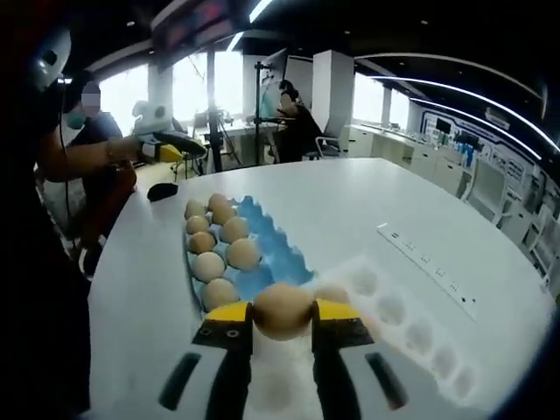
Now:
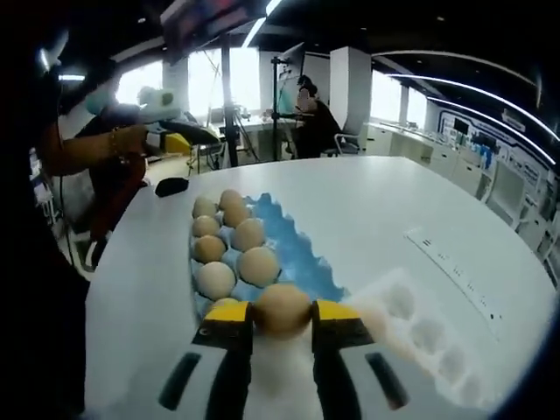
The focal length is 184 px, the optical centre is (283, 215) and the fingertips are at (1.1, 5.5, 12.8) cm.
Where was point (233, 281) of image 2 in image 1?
[223, 267]
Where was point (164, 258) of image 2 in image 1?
[161, 255]
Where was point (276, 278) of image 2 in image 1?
[257, 264]
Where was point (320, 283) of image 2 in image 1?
[295, 268]
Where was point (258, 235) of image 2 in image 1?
[242, 230]
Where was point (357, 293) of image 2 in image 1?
[325, 274]
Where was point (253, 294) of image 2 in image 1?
[241, 277]
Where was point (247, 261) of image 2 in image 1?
[233, 251]
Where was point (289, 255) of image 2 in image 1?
[268, 246]
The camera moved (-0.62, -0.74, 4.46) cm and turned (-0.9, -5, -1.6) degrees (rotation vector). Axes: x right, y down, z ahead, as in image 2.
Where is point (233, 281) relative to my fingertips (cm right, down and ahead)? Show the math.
Match in image 1: (223, 267)
Lens distortion: small
Without the rotation = (223, 267) rotated by (0.9, 5, 1.6) degrees = (239, 261)
Disparity in y = 261 − 281 = -20 px
Pixels from centre = 261 − 215 = 46 px
Depth = (focal length × move down − pixels from centre × move ahead) ÷ disparity = (184 × (-0.74) − 46 × 4.46) ÷ (-20) = (-136.16 − 205.16) ÷ (-20) = -341.32 ÷ (-20) = 17.1 cm
Right of the camera ≈ -5.0 cm
Down from the camera ≈ 6.6 cm
From the fingertips = (right, down, depth) − fingertips = (-5.0, 6.6, 17.1) − (1.1, 5.5, 12.8) = (-6.1, 1.1, 4.3) cm
Between the fingers? no
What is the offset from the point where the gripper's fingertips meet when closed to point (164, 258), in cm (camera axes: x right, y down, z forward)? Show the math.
Match in image 1: (161, 255)
Lens distortion: too large to triangulate
Depth by eye ≈ 23.3 cm
Right of the camera ≈ -18.0 cm
Down from the camera ≈ 6.6 cm
From the fingertips = (right, down, depth) − fingertips = (-18.0, 6.6, 23.3) − (1.1, 5.5, 12.8) = (-19.1, 1.1, 10.5) cm
Between the fingers? no
